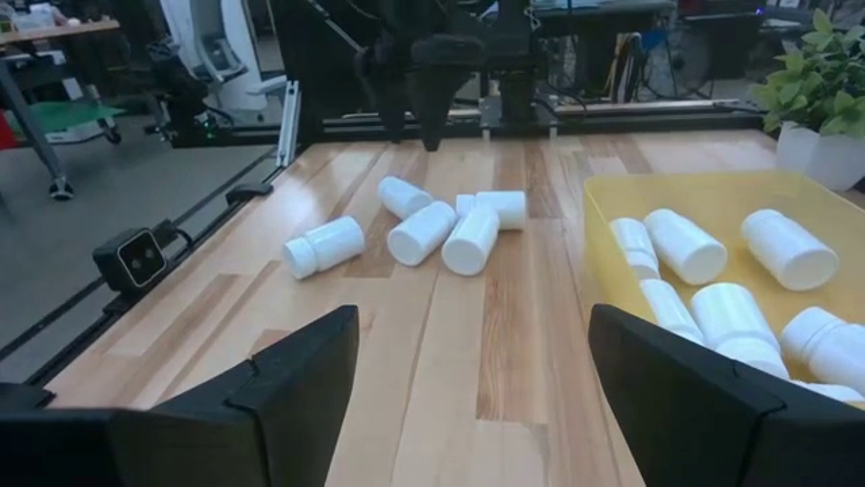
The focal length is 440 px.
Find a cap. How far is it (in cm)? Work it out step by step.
Position in the image: (302, 259)
Edge pixels: (294, 240), (306, 276)
Span in the image = sqrt((306 - 294)**2 + (276 - 240)**2) = 38 px
Actual span ~ 3.4 cm
Distance from the camera = focal length * actual span / span in the image = 440 * 3.4 / 38 = 39.4 cm
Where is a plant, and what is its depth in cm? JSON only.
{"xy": [808, 95], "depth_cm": 44.7}
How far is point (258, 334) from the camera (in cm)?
35.0
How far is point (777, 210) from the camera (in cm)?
38.2
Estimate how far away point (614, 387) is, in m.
0.09
